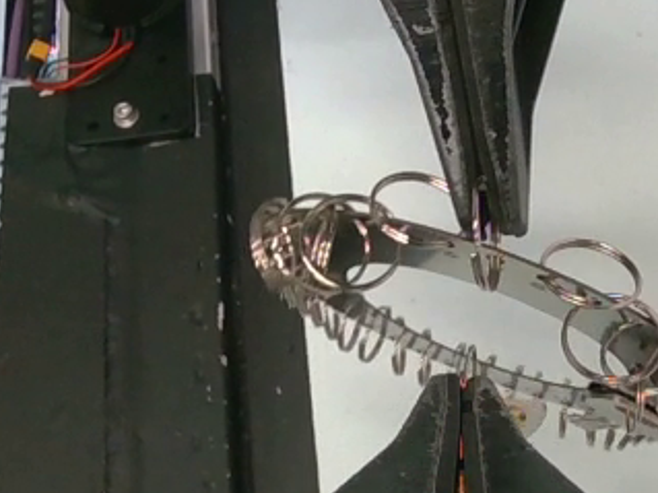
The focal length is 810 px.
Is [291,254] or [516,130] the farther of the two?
[291,254]

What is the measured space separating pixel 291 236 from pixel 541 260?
267 mm

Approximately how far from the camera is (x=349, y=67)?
1.624 feet

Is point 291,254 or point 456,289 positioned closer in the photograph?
point 291,254

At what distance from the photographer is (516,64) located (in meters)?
0.17

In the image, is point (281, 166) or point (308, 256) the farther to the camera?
point (281, 166)

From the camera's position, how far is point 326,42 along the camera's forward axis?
50.4cm

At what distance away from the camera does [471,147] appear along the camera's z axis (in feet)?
0.53

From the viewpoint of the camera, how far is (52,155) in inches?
19.24

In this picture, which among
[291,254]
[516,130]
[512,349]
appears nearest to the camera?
[516,130]

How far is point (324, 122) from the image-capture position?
482 mm

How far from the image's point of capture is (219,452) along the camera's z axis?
16.06 inches

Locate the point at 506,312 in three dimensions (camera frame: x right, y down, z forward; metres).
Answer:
(0.094, 0.035, 0.420)

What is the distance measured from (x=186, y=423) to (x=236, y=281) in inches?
3.21

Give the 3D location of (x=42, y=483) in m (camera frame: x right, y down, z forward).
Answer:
(-0.138, 0.116, 0.414)

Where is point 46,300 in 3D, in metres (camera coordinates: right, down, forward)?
(-0.146, 0.029, 0.454)

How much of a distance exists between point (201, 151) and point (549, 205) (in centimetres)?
19.9

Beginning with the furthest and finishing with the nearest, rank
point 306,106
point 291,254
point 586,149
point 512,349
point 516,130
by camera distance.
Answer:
point 306,106
point 586,149
point 512,349
point 291,254
point 516,130

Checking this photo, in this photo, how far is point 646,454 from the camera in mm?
379

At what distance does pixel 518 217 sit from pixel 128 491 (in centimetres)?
30.3

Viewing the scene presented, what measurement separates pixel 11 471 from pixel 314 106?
25.2 centimetres

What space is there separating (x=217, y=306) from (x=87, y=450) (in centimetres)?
9.5

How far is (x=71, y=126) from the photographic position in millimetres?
491
